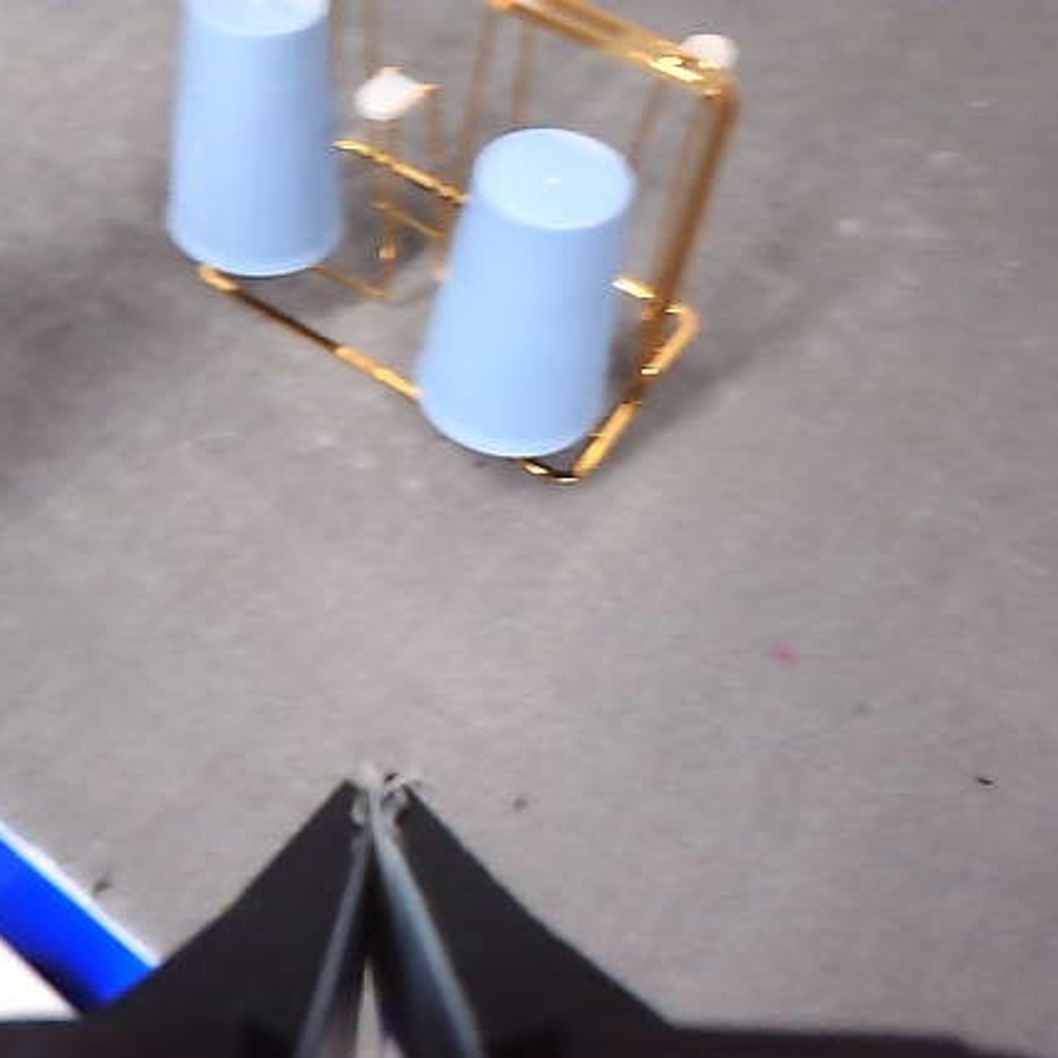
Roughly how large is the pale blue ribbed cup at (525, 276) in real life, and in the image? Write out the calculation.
Actual span ≈ 12.5 cm
Opposite edges: (504, 455), (543, 131)
Span in pixels = √((543 − 504)² + (455 − 131)²) = 326 px
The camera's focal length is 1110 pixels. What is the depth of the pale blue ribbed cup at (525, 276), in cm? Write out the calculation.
Depth = focal length × actual span / span in pixels = 1110 × 12.5 / 326 = 42.6 cm
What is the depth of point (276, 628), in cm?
47.5
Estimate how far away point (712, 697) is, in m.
0.463
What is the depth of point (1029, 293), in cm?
57.5
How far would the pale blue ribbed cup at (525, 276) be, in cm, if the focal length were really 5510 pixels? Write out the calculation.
Depth = focal length × actual span / span in pixels = 5510 × 12.5 / 326 = 211.3 cm
